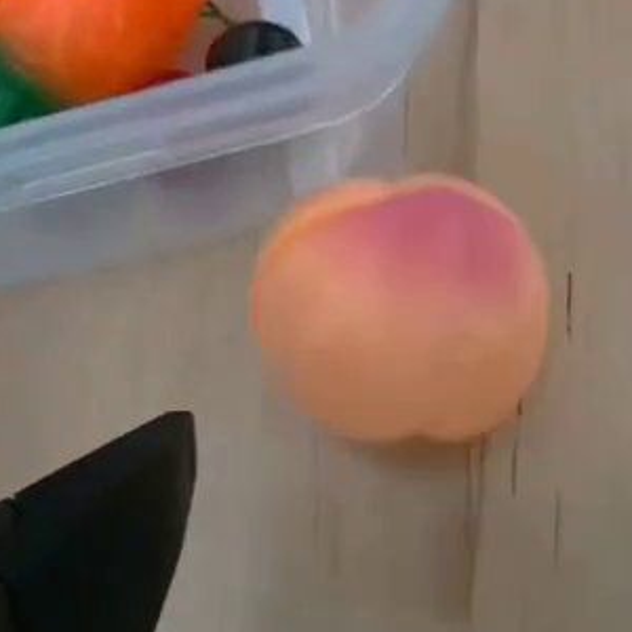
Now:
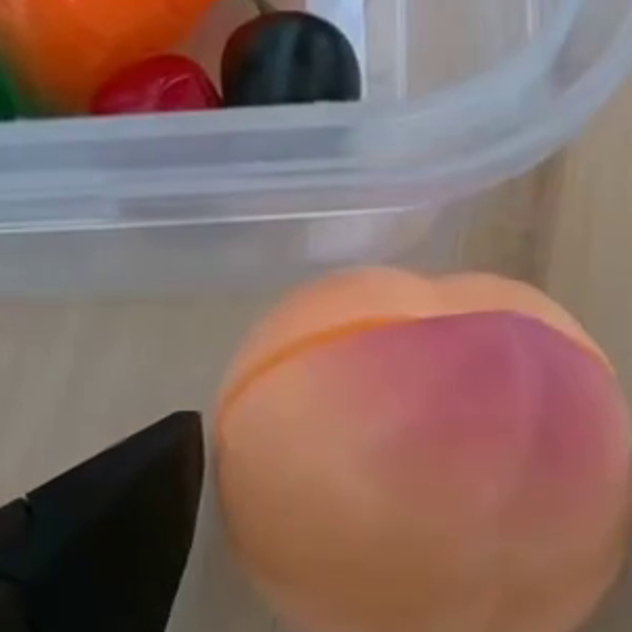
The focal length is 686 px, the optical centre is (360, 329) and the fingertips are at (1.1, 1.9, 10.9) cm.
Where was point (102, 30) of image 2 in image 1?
[115, 58]
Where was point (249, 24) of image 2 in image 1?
[221, 36]
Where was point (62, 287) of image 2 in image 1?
[116, 253]
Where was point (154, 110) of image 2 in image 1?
[159, 85]
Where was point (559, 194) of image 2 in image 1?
[475, 112]
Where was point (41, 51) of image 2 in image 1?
[74, 81]
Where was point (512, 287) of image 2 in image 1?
[446, 178]
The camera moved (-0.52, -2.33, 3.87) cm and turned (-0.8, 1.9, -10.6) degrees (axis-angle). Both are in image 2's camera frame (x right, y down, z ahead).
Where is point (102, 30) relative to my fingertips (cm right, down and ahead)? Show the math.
Same point in image 1: (115, 58)
Lens distortion: small
With the camera's turn undone = (115, 58) rotated by (0.8, -1.9, 10.6) degrees = (144, 0)
Shift in x = 144 - 102 = 42 px
Pixels from centre = 144 - 360 = -216 px
Depth = (focal length · move right - pixels from centre · move ahead) / shift = (686 · (-0.52) - (-216) · 3.87) / 42 = (-356.72 - (-835.92)) / 42 = 479.2 / 42 = 11.4 cm
Right of the camera = (x - centre x) · depth / focal length = (102 - 360) · 11.4 / 686 = -4.3 cm
Down from the camera = (y - centre y) · depth / focal length = (30 - 329) · 11.4 / 686 = -5.0 cm
Offset = (right, down, depth) - fingertips = (-4.3, -5.0, 11.4) - (1.1, 1.9, 10.9) = (-5.4, -6.9, 0.5) cm
Between the fingers? no
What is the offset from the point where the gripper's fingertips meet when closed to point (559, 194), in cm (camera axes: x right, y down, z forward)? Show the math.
Same point in image 1: (475, 112)
Lens distortion: small
With the camera's turn undone = (475, 112) rotated by (0.8, -1.9, 10.6) degrees = (491, 126)
Shift in x = 491 - 559 = -68 px
Pixels from centre = 491 - 360 = 131 px
Depth = (focal length · move right - pixels from centre · move ahead) / shift = (686 · (-0.52) - 131 · 3.87) / (-68) = (-356.72 - 506.97) / (-68) = -863.69 / (-68) = 12.7 cm
Right of the camera = (x - centre x) · depth / focal length = (559 - 360) · 12.7 / 686 = 3.7 cm
Down from the camera = (y - centre y) · depth / focal length = (194 - 329) · 12.7 / 686 = -2.5 cm
Offset = (right, down, depth) - fingertips = (3.7, -2.5, 12.7) - (1.1, 1.9, 10.9) = (2.6, -4.4, 1.8) cm
Between the fingers? no
